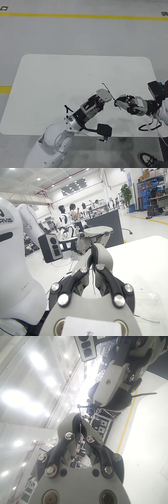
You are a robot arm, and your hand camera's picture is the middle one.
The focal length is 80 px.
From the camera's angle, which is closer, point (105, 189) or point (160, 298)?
point (160, 298)

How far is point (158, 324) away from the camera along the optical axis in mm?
210

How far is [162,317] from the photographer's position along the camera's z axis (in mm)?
219

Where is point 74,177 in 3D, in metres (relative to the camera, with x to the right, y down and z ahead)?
(-0.674, -5.554, 5.223)

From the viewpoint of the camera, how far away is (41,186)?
208.27 inches

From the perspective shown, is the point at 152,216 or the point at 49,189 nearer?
the point at 152,216

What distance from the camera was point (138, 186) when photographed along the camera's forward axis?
12.261 feet

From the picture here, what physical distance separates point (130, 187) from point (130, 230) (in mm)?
3910

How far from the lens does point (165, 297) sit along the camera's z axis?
260 mm

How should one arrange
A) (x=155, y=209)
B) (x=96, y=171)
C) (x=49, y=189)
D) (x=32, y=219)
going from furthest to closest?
(x=49, y=189) > (x=96, y=171) > (x=155, y=209) > (x=32, y=219)

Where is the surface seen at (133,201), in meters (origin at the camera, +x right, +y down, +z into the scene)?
(3.277, -3.346, 4.520)

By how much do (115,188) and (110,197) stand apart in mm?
755

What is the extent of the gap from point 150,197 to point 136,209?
113.2 centimetres

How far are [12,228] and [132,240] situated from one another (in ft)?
7.942

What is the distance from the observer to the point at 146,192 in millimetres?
3331

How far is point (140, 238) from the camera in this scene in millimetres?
1932

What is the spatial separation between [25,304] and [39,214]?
7.584 meters

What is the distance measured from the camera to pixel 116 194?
5.489 m

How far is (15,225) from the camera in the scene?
0.290m

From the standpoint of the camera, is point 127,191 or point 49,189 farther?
point 49,189

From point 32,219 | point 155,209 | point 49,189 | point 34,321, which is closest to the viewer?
point 34,321

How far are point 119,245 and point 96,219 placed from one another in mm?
1169

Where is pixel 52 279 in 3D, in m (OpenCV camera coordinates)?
(-0.747, 0.646, 1.880)
